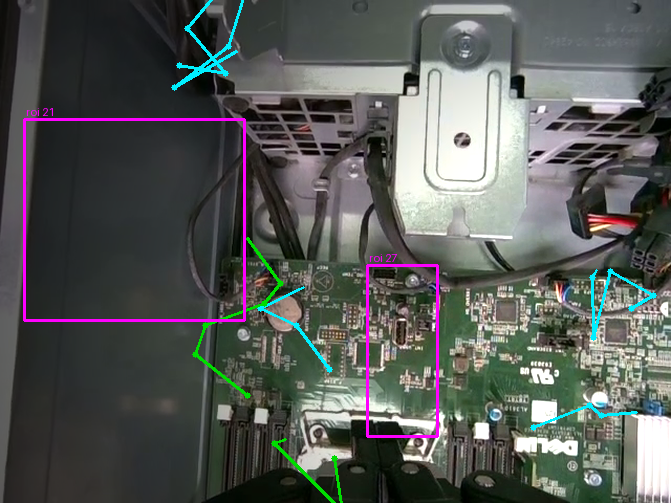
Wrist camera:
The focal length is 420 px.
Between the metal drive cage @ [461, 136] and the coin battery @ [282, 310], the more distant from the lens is the coin battery.
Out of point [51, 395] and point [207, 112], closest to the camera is point [51, 395].
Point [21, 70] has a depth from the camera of 4 in.
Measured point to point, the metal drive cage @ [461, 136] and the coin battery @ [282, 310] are 5 in apart.
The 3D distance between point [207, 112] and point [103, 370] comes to 5 in.
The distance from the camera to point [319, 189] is 10 in.
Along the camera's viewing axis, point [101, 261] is 5 in out.
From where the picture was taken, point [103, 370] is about 6 in away.
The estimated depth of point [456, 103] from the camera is 6 in.
